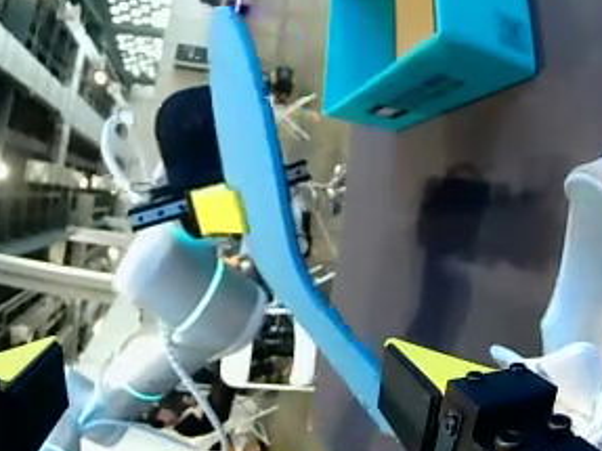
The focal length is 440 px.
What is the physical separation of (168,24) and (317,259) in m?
5.13

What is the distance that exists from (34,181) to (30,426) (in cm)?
790.5

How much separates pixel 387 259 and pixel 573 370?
55.4 cm

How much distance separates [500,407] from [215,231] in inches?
7.79

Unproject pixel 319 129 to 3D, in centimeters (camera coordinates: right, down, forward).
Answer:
(17.8, -84.6, 385.1)

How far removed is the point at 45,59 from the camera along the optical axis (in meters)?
6.25

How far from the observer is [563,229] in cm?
39.2

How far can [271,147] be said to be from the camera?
178 mm

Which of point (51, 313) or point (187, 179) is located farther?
point (51, 313)

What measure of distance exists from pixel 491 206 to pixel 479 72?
0.16 meters

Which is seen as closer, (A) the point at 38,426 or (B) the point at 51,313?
(A) the point at 38,426

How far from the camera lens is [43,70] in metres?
6.12

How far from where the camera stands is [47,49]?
6.25 meters

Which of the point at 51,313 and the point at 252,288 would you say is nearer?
the point at 252,288

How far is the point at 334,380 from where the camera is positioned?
89.6 cm

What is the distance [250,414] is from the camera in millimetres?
4171

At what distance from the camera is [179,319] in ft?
1.55

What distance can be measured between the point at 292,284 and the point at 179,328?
0.32m

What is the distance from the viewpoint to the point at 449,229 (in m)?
0.59

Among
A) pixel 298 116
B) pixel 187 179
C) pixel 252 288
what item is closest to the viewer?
pixel 187 179

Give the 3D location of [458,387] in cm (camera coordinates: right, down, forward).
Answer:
(3.3, 3.3, 8.3)

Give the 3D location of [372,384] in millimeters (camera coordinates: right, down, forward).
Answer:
(39, 82, 217)

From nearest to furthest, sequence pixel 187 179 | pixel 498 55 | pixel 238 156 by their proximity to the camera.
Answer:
pixel 238 156 → pixel 187 179 → pixel 498 55
